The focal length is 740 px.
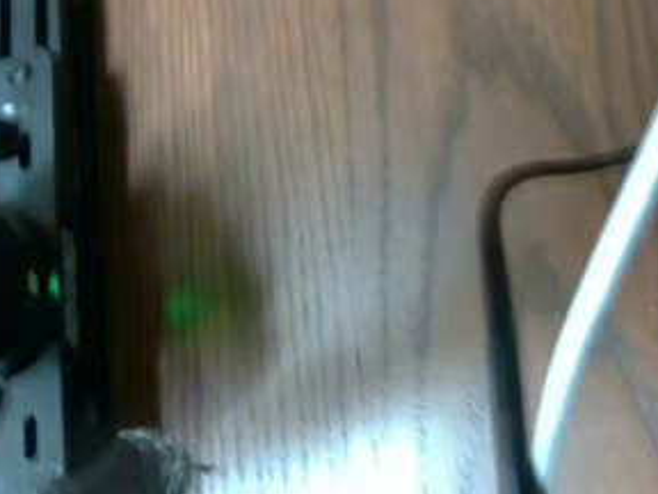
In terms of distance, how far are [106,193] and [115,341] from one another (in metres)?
0.064

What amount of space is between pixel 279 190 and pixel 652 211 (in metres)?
0.138

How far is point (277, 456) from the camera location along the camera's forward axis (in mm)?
268

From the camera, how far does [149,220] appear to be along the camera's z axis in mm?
316

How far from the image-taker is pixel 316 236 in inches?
11.00

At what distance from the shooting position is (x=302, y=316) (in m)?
0.275

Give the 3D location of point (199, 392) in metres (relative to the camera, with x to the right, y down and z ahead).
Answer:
(-0.047, 0.054, 0.288)

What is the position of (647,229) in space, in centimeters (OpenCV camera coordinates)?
(10.2, -0.5, 22.5)

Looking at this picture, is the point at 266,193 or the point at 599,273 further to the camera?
the point at 266,193

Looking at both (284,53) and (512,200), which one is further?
(284,53)

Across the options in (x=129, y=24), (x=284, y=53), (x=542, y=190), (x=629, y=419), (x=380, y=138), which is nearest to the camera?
(x=629, y=419)

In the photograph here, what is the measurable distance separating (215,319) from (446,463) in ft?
0.345

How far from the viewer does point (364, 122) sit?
11.02 inches

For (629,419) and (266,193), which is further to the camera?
(266,193)

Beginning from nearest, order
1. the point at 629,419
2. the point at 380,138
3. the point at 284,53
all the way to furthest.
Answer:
the point at 629,419
the point at 380,138
the point at 284,53

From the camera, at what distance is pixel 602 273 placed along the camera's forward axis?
22.9 centimetres

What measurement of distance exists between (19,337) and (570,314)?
194 millimetres

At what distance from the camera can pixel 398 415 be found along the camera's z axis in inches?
9.88

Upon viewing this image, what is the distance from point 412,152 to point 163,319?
0.388ft

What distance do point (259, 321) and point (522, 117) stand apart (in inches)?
4.78

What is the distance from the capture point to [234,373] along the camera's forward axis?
11.14 inches

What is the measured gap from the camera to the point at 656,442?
0.696 ft

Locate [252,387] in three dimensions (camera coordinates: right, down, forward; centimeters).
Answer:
(-2.7, 5.1, 27.8)
